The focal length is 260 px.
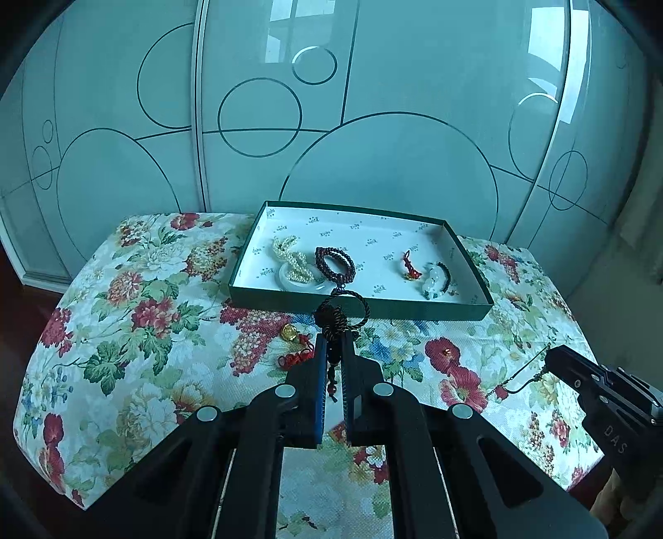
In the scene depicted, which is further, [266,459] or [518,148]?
[518,148]

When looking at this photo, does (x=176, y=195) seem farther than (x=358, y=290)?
Yes

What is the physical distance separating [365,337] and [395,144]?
1.105ft

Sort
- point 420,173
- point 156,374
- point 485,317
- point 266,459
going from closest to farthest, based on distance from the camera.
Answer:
1. point 266,459
2. point 156,374
3. point 485,317
4. point 420,173

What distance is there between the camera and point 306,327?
0.278 meters

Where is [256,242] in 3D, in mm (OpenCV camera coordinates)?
(-118, -53, 368)

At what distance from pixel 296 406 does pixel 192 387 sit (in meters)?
0.196

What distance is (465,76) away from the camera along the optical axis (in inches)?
11.73

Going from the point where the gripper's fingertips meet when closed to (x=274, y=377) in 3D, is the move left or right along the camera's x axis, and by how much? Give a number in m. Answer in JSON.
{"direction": "left", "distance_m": 0.058}

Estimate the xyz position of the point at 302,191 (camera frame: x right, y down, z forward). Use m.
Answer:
(-0.061, -0.163, 0.463)

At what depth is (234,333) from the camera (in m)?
0.257

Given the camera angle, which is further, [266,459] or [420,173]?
[420,173]

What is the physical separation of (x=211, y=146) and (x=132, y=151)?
0.646ft

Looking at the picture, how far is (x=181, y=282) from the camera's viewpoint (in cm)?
29.9

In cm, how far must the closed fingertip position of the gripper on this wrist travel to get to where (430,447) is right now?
8.6

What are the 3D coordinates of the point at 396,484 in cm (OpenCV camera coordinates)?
(1.3, 4.5, 4.0)

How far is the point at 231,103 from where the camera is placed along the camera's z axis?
33.4cm

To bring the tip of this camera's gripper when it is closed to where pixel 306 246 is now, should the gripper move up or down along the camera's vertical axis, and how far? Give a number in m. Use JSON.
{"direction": "up", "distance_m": 0.083}

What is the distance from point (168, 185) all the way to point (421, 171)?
1.688 feet

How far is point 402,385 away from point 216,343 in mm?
199

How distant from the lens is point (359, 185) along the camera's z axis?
0.456 metres

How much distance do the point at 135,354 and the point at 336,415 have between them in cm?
22.9

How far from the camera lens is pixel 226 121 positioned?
0.356 meters

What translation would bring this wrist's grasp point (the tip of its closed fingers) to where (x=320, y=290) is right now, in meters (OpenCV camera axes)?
(-0.017, -0.019, 0.182)

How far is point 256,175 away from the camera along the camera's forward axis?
0.433 meters

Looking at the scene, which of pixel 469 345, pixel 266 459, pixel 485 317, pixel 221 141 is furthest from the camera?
pixel 221 141

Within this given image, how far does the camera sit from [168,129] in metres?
0.344
